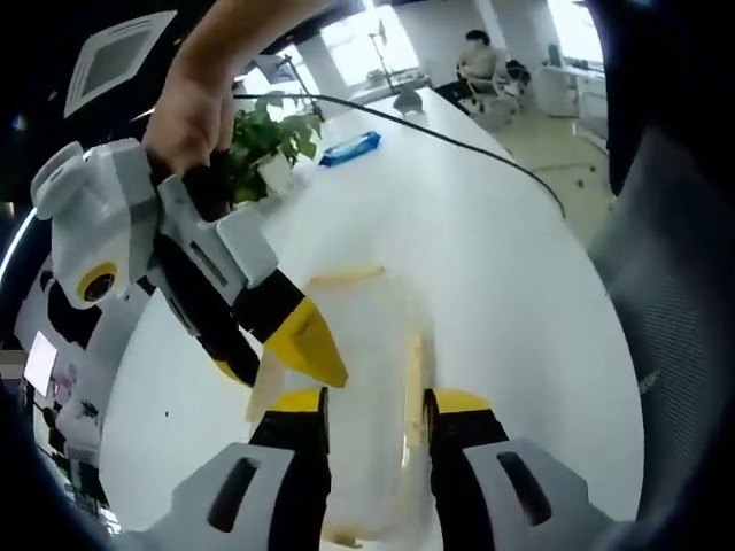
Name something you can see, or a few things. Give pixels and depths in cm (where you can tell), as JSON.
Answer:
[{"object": "black cable", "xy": [466, 146]}, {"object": "blue pack", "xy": [354, 141], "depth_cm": 62.5}, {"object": "clear plastic container", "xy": [362, 333]}, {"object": "potted plant", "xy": [276, 132], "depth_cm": 47.2}, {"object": "white table", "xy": [494, 265], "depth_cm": 22.9}]

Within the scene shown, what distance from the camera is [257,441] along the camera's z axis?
55 millimetres

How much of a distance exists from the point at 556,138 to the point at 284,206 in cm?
276.8

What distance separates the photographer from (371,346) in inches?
8.70

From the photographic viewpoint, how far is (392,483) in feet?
0.430

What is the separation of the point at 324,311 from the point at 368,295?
0.055 metres

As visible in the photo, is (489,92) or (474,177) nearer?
(474,177)

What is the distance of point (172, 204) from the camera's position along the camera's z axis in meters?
0.076

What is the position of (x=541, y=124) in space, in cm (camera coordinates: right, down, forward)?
(203.9, -185.1, 202.1)

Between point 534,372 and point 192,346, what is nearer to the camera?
point 534,372

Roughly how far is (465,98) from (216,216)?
10.126 ft

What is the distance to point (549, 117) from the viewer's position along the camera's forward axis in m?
2.115

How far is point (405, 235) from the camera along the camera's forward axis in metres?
0.307

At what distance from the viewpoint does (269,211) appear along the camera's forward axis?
0.571 metres

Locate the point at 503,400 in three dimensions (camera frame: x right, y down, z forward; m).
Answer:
(0.096, 0.093, 0.147)

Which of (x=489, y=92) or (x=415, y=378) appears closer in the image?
(x=415, y=378)

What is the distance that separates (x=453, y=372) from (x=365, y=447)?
3.66 inches

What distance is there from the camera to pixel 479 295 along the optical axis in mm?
214
